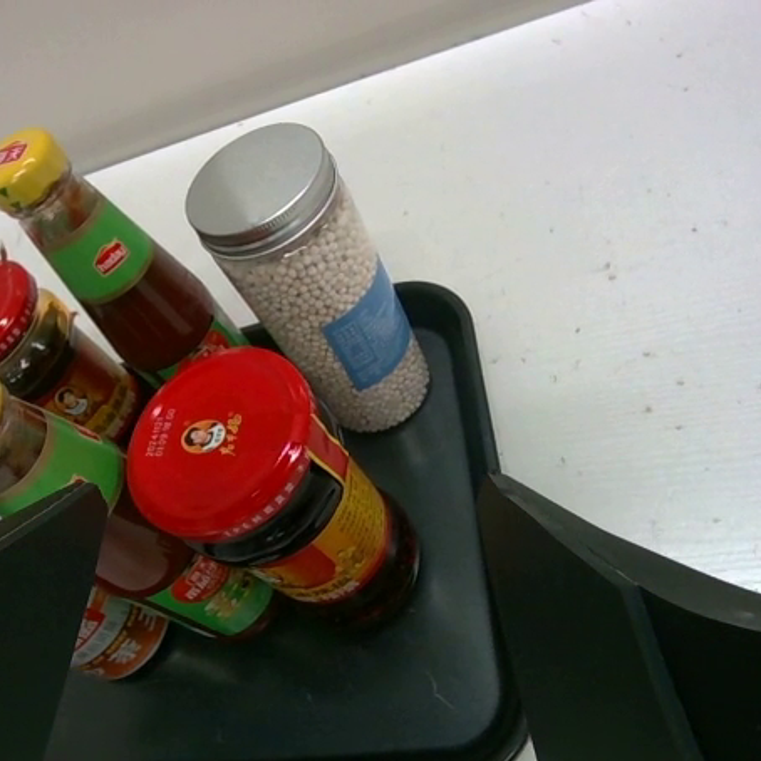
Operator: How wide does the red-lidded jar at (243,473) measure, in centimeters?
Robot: 5.4
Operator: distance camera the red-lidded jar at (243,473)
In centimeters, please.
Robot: 19.4
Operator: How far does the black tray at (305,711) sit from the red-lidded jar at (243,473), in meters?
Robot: 0.146
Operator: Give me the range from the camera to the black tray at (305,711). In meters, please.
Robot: 0.286
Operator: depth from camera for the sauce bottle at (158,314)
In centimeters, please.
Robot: 28.7
